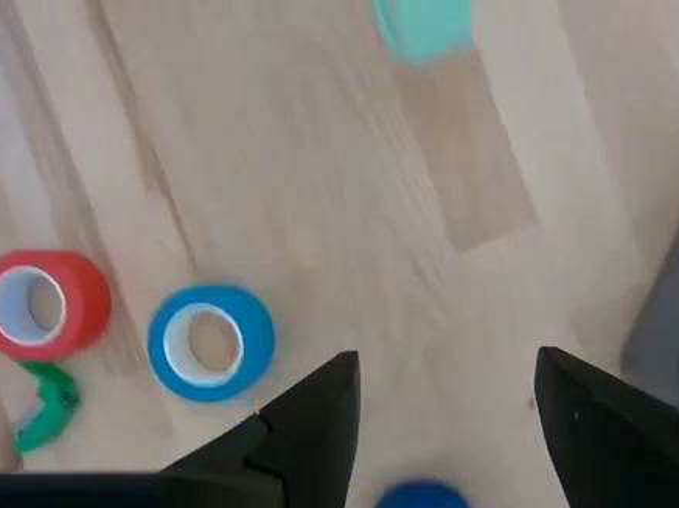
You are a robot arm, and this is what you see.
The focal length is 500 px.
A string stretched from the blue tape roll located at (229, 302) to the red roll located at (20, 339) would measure 11.5 centimetres.
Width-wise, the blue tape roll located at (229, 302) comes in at 6.4 centimetres.
